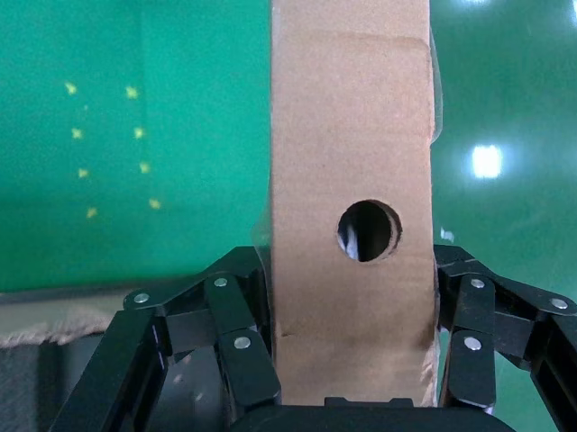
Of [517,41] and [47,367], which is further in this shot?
[517,41]

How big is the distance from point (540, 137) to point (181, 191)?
0.61 metres

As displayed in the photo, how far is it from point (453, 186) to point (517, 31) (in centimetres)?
31.3

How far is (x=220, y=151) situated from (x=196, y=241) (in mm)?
134

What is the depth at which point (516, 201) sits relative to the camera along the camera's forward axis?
64.0cm

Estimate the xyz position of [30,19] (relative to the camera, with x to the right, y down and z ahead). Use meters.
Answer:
(-0.331, -0.254, 0.541)

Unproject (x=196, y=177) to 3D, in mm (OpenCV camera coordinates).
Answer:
(-129, -54, 573)

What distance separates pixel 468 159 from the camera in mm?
629

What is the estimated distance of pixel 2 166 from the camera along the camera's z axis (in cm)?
52.5

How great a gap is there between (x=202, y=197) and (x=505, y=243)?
0.50 meters

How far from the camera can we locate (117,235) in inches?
21.62

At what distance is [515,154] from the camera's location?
645mm

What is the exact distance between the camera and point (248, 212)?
1.921ft

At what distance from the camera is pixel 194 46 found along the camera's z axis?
1.909 ft

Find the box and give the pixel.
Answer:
(352,134)

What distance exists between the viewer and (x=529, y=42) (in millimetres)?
663
